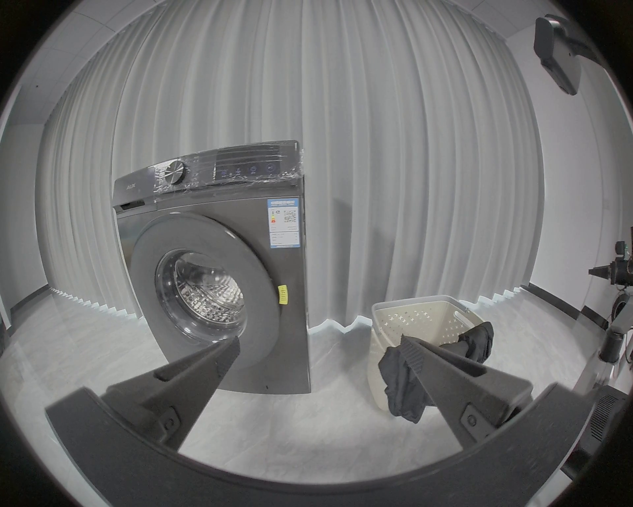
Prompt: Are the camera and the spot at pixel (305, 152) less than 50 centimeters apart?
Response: no

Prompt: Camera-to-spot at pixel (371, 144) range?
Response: roughly 75.1 centimeters

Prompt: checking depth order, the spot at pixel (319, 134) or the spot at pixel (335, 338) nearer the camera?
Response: the spot at pixel (319, 134)

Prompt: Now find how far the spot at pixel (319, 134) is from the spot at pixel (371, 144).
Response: roughly 26.7 centimeters

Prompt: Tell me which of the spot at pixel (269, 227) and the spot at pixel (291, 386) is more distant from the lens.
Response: the spot at pixel (291, 386)

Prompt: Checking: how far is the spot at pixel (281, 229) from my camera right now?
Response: roughly 38.2 centimeters

